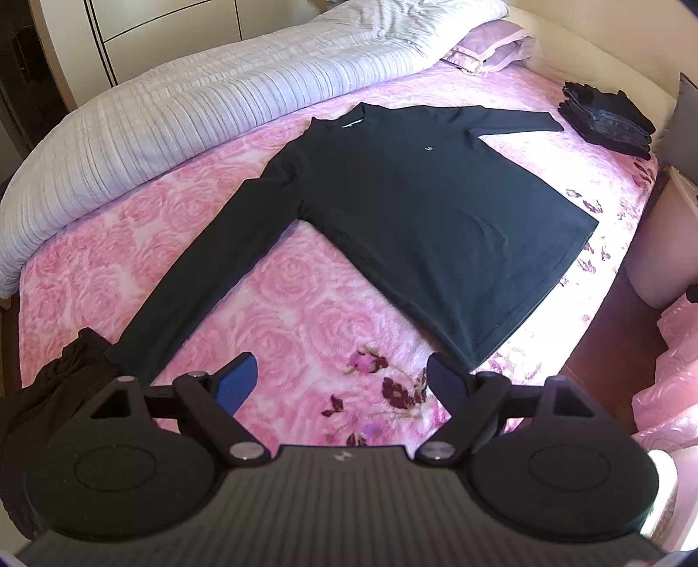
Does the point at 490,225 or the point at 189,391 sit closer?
the point at 189,391

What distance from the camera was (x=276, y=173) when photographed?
0.62 meters

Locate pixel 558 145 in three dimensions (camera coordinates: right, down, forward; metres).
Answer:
(0.599, -0.389, 0.690)

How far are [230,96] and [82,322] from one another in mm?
606

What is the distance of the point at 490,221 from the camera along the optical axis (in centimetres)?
54.0

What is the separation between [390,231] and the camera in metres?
0.53

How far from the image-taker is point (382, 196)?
57.6 cm

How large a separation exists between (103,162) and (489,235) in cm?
84.0

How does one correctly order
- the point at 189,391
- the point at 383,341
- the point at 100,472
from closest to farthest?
the point at 100,472 → the point at 189,391 → the point at 383,341

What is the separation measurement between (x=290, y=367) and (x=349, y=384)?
80 millimetres

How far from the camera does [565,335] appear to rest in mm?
409

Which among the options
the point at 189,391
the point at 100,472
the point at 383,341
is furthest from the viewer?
the point at 383,341

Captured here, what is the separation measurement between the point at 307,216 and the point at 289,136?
0.947ft

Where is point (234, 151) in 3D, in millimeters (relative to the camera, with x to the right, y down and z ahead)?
(-261, -317, 684)

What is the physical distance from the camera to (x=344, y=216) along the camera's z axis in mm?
549

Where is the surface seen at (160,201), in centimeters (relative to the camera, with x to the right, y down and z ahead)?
(-40.4, -18.2, 60.5)

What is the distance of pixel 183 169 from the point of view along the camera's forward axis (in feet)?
2.17

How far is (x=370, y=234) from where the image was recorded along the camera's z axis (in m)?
0.53

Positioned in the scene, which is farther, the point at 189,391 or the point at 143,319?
the point at 143,319

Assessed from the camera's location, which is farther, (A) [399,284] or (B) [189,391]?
(A) [399,284]

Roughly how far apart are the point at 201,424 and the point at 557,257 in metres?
0.61

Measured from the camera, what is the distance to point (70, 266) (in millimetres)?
521

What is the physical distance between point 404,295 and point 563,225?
39.6 cm
